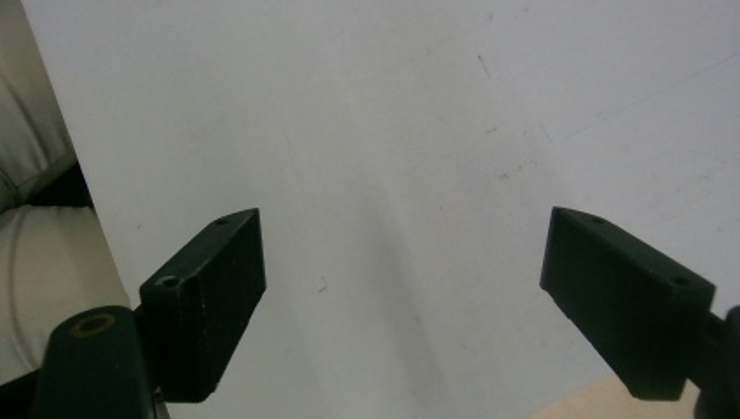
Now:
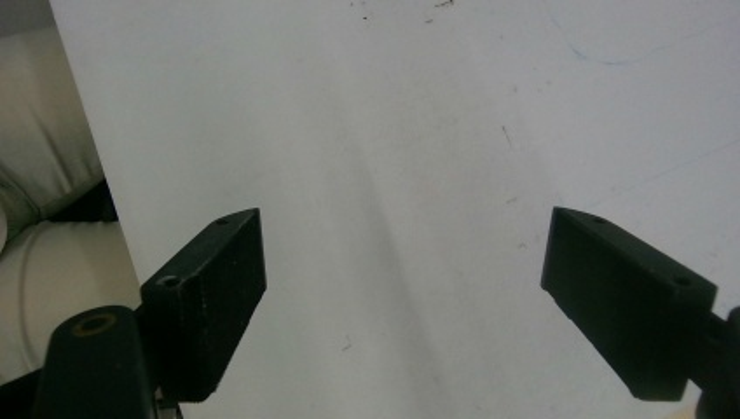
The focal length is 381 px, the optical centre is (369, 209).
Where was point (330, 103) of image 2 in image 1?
[298, 38]
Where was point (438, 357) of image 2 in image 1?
[417, 294]
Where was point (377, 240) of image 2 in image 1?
[350, 175]
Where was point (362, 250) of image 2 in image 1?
[334, 186]
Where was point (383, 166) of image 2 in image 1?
[354, 100]
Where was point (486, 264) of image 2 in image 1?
[465, 197]
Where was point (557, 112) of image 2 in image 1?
[536, 39]
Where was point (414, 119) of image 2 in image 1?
[386, 51]
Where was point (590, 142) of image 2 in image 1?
[572, 69]
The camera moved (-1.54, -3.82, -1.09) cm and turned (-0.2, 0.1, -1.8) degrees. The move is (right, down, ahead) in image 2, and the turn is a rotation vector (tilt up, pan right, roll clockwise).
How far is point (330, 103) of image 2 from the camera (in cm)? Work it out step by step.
Same point in image 1: (298, 38)
Lens distortion: small
Corrected for the turn = (298, 38) rotated by (0.2, -0.1, 1.8) degrees = (303, 34)
Disparity in y = 34 - 103 = -69 px
Pixels from centre = 34 - 209 = -175 px
Depth = (focal length · move down - pixels from centre · move ahead) / disparity = (381 · (-3.82) - (-175) · (-1.09)) / (-69) = (-1455.42 - 190.75) / (-69) = -1646.17 / (-69) = 23.9 cm
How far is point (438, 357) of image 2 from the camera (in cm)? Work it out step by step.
Same point in image 1: (417, 294)
Lens distortion: small
Corrected for the turn = (417, 294) rotated by (0.2, -0.1, 1.8) degrees = (414, 294)
Disparity in y = 294 - 357 = -63 px
Pixels from centre = 294 - 209 = 85 px
Depth = (focal length · move down - pixels from centre · move ahead) / disparity = (381 · (-3.82) - 85 · (-1.09)) / (-63) = (-1455.42 - (-92.65)) / (-63) = -1362.77 / (-63) = 21.6 cm
